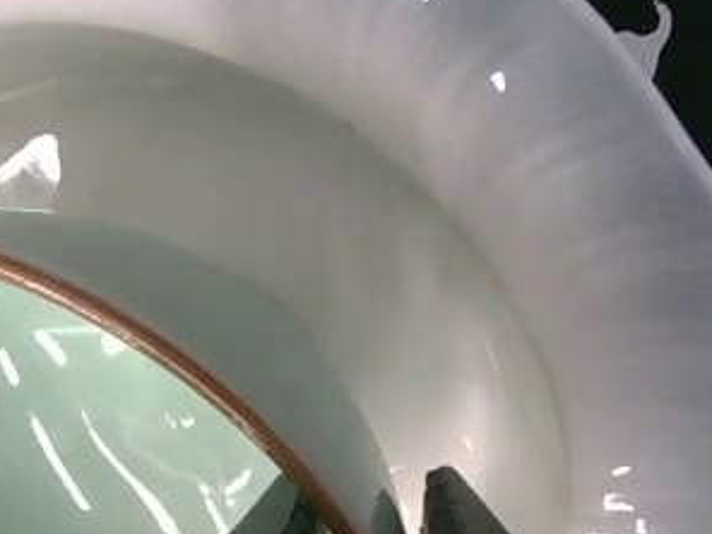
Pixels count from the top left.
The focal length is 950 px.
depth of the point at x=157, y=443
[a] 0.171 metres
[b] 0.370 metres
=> [a]
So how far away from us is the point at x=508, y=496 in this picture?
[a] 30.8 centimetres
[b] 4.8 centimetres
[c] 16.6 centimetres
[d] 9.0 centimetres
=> [c]
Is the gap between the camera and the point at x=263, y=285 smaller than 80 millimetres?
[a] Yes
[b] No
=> [b]
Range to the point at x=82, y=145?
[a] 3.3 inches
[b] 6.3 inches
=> [b]
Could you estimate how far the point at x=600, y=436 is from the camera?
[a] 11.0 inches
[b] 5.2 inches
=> [b]
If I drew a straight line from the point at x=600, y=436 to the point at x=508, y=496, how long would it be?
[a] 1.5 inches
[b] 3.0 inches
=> [a]
